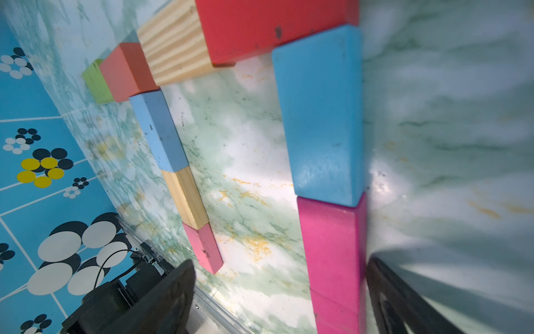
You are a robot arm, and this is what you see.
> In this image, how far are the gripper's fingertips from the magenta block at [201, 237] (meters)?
The magenta block at [201, 237] lies roughly 0.11 meters from the fingertips.
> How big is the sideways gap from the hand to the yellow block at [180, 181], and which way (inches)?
The sideways correction needed to align the end effector with the yellow block at [180, 181] is 3 inches left.
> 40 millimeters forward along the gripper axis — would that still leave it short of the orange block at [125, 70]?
yes
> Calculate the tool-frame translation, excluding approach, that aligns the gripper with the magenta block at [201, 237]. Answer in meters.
To line the gripper up with the magenta block at [201, 237] in its own frame, it should move 0.07 meters left and 0.05 meters down.
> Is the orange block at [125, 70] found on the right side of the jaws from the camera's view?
no
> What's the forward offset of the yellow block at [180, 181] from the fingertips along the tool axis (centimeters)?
The approach depth from the fingertips to the yellow block at [180, 181] is about 7 centimeters.
